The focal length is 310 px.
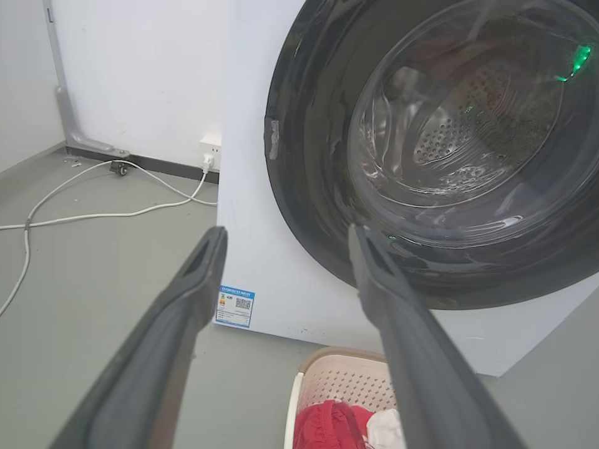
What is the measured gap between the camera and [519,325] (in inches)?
21.50

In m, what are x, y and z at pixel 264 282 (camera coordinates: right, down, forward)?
(-0.061, 0.100, 0.537)

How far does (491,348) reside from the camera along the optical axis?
592 millimetres

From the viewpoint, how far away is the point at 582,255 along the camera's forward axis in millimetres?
397

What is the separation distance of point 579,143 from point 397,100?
0.747ft

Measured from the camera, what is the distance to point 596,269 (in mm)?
399

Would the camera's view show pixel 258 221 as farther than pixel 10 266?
No

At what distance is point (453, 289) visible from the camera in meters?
0.46

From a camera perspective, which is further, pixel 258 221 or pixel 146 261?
pixel 146 261

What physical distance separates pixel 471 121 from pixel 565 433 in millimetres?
652

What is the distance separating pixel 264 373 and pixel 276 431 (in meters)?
0.10

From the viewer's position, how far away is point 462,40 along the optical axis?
328 mm

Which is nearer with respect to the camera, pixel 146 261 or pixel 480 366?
pixel 480 366

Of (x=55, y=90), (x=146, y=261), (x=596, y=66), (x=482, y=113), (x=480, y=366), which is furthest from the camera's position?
(x=55, y=90)

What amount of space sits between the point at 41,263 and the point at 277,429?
0.67 m

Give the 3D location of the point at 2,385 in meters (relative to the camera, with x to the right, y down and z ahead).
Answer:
(-0.507, 0.275, 0.494)

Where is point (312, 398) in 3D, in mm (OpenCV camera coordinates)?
(22, 304, 538)

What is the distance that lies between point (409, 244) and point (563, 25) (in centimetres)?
29.5

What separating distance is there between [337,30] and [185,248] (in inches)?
27.75

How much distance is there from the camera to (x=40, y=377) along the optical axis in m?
0.52

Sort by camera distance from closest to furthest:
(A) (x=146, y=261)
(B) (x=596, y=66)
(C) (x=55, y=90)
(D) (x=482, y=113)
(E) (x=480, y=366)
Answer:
(B) (x=596, y=66)
(D) (x=482, y=113)
(E) (x=480, y=366)
(A) (x=146, y=261)
(C) (x=55, y=90)

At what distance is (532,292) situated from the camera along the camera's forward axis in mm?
439

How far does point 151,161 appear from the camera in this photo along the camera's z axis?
113.6cm
